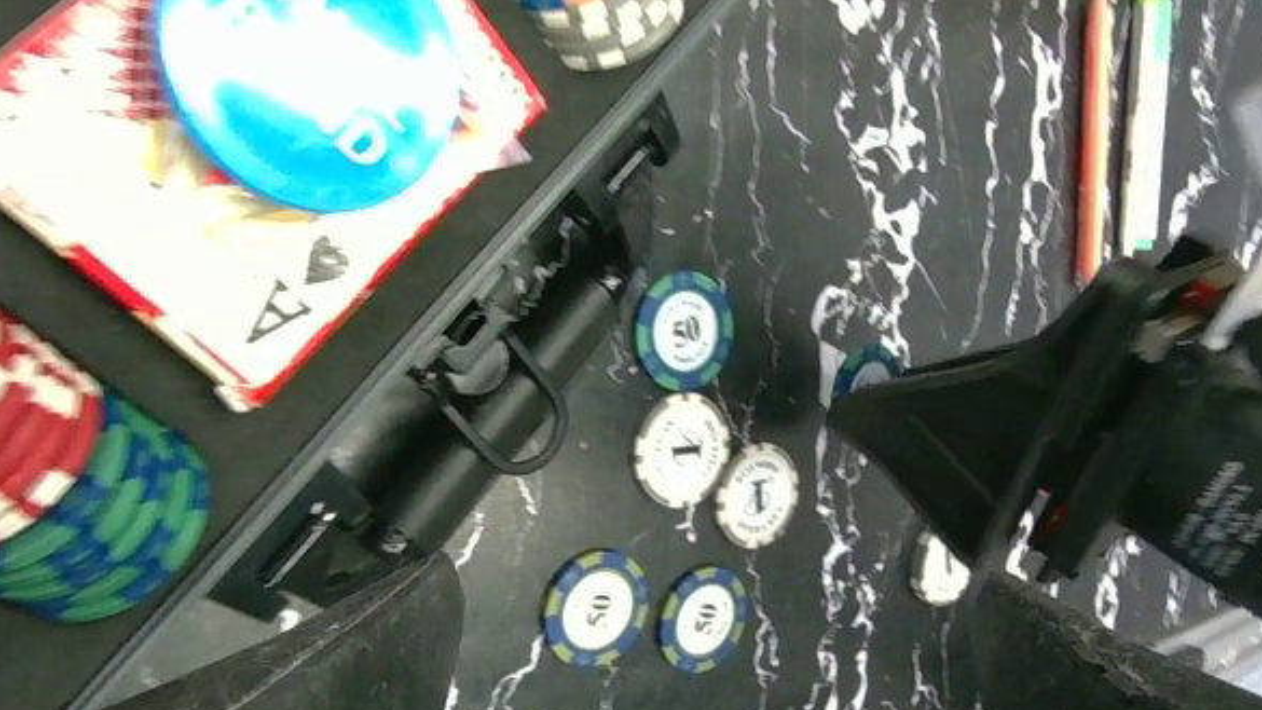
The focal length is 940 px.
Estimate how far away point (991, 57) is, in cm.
39.6
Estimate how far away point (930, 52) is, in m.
0.370
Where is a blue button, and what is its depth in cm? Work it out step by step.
Position in the image: (305, 42)
Edge pixels: (160, 70), (458, 70)
Size in pixels = 458 - 160 = 298 px
True size: about 4.9 cm
Depth = focal length * true size / size in pixels = 940 * 4.9 / 298 = 15.5 cm
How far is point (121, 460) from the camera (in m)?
0.163
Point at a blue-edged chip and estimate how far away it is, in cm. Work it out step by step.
Position in the image: (704, 613)
Edge pixels: (690, 672), (717, 565)
Size in pixels = sqrt((717 - 690)^2 + (672 - 565)^2) = 110 px
True size: about 4.1 cm
Depth = focal length * true size / size in pixels = 940 * 4.1 / 110 = 35.0 cm
